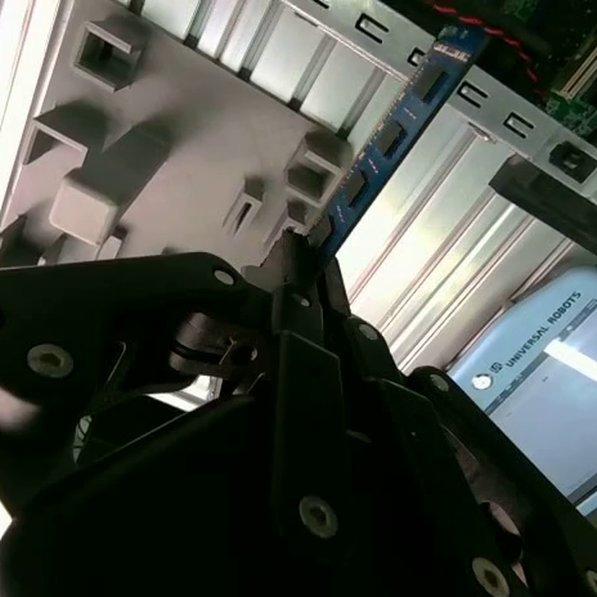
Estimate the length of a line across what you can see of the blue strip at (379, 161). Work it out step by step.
Physical size ≈ 7.2 cm
Edges: (316, 255), (470, 28)
Size in the image = √((470 − 316)² + (255 − 28)²) = 274 px
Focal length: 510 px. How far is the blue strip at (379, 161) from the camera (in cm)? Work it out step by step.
Depth = focal length × physical size ÷ size in the image = 510 × 7.2 ÷ 274 = 13.4 cm
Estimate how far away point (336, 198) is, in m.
0.156
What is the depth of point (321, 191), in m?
0.343
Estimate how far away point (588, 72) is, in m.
0.313
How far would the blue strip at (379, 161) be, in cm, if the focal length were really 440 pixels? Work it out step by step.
Depth = focal length × physical size ÷ size in the image = 440 × 7.2 ÷ 274 = 11.6 cm
